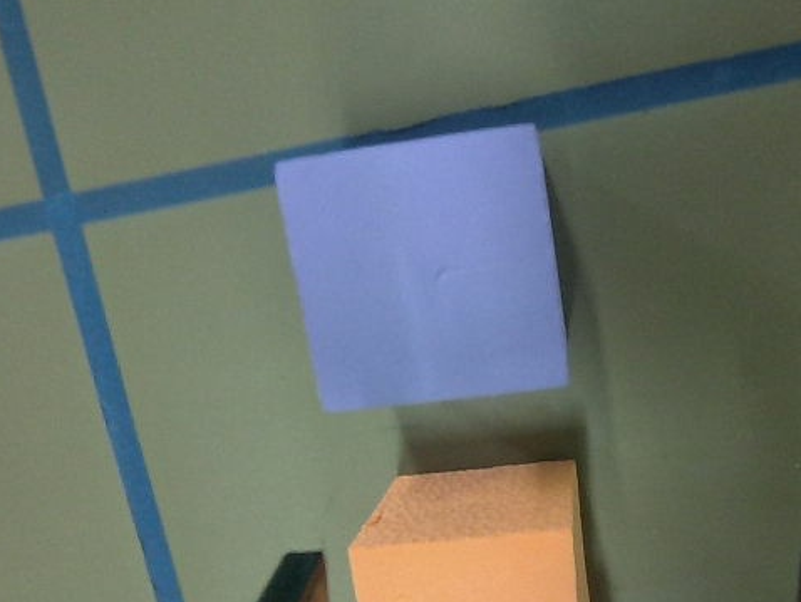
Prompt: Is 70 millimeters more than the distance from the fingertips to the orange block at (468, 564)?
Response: yes

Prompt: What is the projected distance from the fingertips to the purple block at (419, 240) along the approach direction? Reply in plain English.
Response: To be level with the purple block at (419, 240), the gripper must still advance 33 millimeters.

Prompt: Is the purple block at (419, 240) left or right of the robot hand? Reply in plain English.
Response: The side of the gripper that the purple block at (419, 240) is on is the left.

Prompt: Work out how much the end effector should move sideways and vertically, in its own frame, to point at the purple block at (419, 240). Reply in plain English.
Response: Aligning the claw with the purple block at (419, 240) in the gripper frame takes 32 millimeters left and 63 millimeters up.

